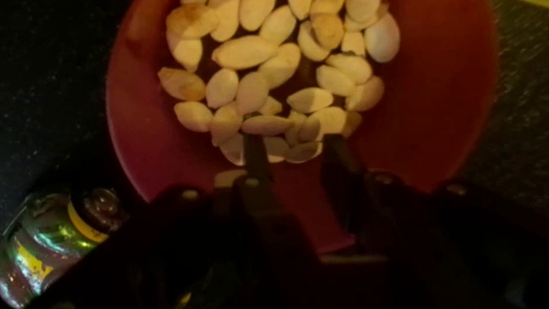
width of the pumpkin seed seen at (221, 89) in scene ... 12 mm.
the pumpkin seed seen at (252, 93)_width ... 12 mm.
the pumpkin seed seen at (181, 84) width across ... 11 mm.
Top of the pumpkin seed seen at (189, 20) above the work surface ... 15 mm.
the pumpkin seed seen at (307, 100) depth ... 171 mm.
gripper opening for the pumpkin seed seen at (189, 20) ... 12 mm.
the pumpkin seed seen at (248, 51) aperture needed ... 11 mm.
